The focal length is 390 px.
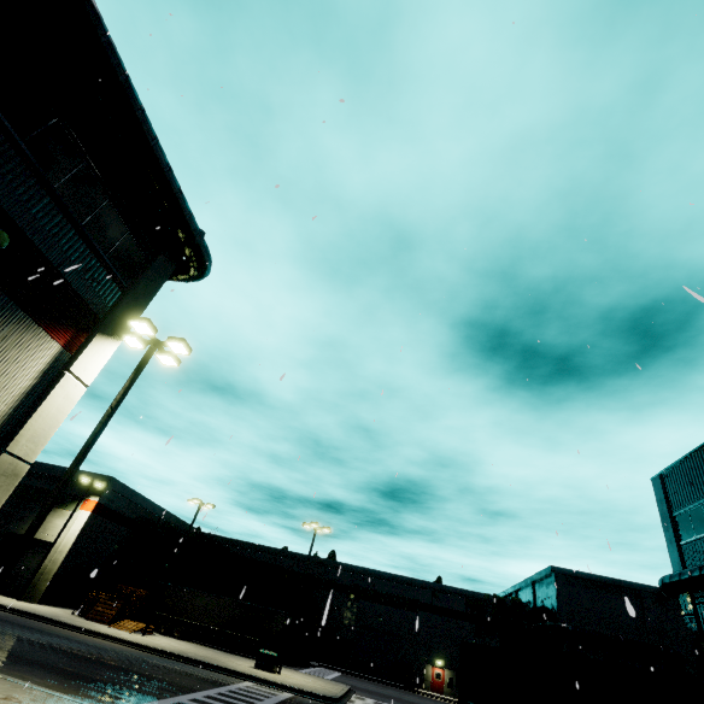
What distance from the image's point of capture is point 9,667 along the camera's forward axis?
1352 centimetres

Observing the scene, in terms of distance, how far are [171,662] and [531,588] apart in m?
53.2

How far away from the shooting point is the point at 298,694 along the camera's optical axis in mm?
21703

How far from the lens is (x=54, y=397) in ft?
36.2

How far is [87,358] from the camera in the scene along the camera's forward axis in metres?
11.9

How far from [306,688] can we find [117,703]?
1466 centimetres

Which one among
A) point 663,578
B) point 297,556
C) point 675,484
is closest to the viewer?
point 663,578

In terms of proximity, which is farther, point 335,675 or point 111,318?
point 335,675

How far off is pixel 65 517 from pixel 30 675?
2843cm

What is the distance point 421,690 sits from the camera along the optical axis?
4220 centimetres

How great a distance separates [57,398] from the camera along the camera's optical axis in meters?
11.1

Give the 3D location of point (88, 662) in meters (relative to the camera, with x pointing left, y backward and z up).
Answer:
(11.77, -17.21, -13.93)

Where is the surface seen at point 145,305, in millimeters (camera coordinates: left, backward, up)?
(7368, -14027, 1627)

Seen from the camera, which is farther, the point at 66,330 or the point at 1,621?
the point at 1,621

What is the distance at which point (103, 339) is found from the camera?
1242 cm

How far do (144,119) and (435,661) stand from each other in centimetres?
5619

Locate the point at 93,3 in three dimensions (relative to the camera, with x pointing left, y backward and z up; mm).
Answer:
(6285, -9798, 8478)

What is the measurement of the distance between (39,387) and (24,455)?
1.80 m

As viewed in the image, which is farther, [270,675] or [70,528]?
[70,528]

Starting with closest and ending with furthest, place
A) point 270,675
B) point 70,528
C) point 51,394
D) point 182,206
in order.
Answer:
point 51,394, point 182,206, point 270,675, point 70,528

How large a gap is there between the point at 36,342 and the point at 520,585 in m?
71.4

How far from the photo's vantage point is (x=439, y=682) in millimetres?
42809

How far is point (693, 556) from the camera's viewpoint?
19761 millimetres
